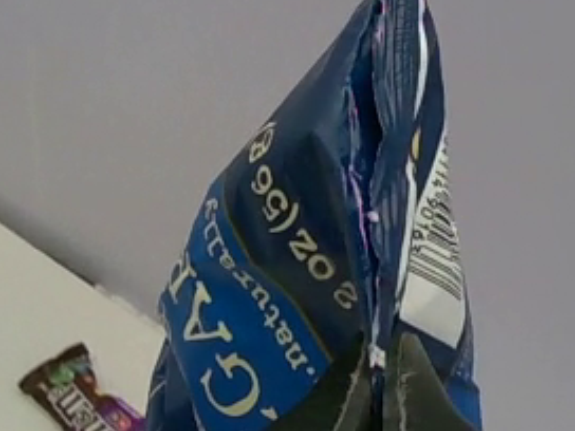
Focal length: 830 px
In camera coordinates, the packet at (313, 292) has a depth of 15 cm.
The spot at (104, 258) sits 83 cm from the camera.
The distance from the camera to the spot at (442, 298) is 14 cm.
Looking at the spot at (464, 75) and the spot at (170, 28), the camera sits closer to the spot at (464, 75).
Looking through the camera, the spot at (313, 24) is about 54 cm away.
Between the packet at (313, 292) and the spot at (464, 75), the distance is 37 cm.
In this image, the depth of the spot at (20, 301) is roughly 83 cm.
